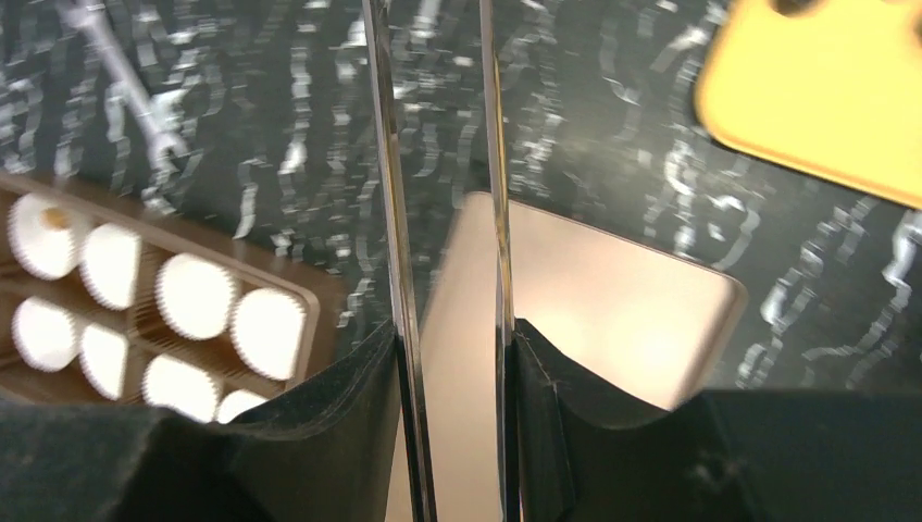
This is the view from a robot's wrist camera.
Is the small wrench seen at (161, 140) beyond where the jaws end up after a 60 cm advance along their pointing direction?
no

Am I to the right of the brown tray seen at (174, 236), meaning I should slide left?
yes

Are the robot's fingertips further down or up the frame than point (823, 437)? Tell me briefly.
The robot's fingertips are further up in the frame.

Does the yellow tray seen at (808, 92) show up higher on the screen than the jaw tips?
Yes.

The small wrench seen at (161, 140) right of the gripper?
no

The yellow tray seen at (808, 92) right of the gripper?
yes

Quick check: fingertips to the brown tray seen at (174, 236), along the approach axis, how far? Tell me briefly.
About 17.3 cm along the axis.

